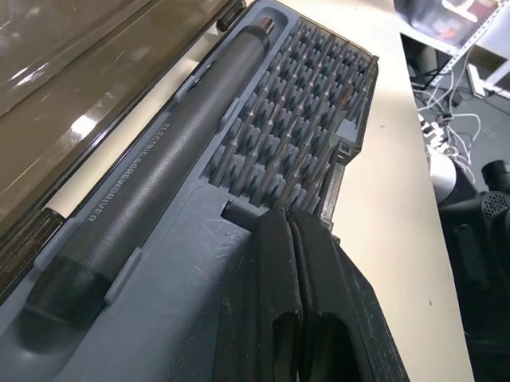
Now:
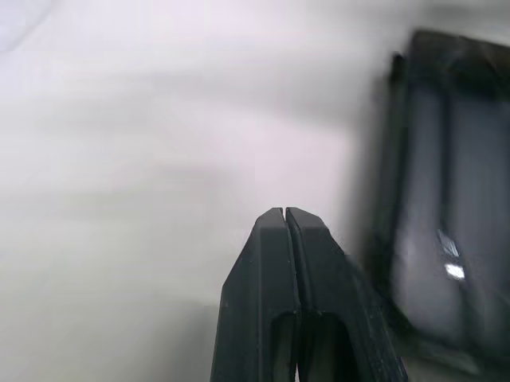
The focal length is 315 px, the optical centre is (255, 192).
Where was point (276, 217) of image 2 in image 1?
on the gripper
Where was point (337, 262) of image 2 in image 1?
on the gripper
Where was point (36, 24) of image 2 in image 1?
out of view
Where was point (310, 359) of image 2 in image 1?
on the gripper
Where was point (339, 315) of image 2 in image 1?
on the gripper
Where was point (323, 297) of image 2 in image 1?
on the gripper
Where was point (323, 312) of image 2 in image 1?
on the gripper
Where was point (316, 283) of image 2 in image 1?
on the gripper
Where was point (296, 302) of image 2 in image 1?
on the gripper
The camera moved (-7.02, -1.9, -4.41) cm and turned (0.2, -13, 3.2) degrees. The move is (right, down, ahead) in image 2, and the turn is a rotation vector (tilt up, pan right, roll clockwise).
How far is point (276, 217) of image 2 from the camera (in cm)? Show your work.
In image 1: it moves with the camera, so can't triangulate
Estimated depth ≈ 8.2 cm
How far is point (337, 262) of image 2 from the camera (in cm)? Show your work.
In image 1: it moves with the camera, so can't triangulate
Estimated depth ≈ 6.7 cm
